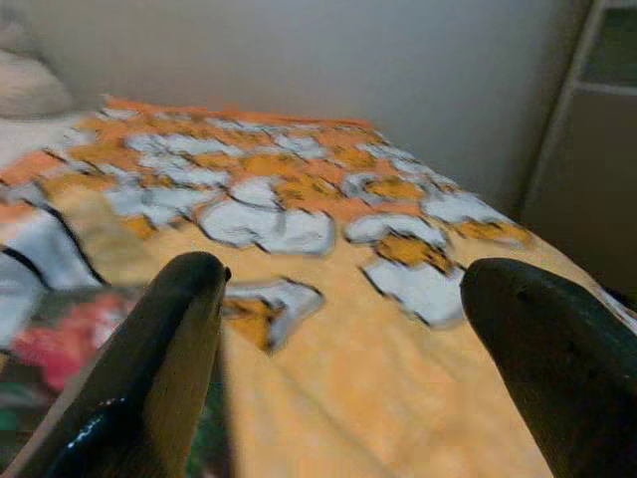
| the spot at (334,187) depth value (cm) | 69.2 |
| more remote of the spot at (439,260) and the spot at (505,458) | spot at (439,260) |
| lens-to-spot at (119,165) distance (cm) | 69.8 |
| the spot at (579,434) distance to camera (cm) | 6.6 |
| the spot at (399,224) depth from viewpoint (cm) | 55.6 |
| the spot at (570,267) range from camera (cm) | 50.9 |
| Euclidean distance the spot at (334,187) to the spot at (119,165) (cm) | 37.8 |
